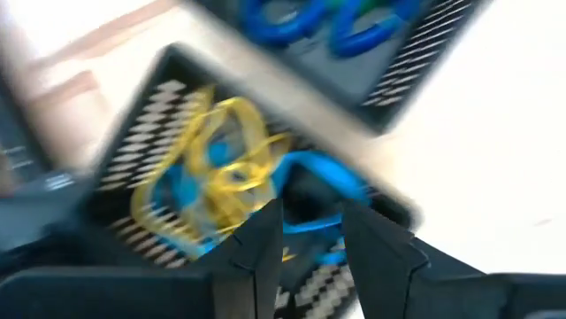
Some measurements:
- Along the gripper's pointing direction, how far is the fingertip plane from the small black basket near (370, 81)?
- around 0.096 metres
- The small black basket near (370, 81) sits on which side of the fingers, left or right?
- right
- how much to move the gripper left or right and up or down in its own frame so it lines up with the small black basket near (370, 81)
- 0.044 metres to the right and 0.042 metres up
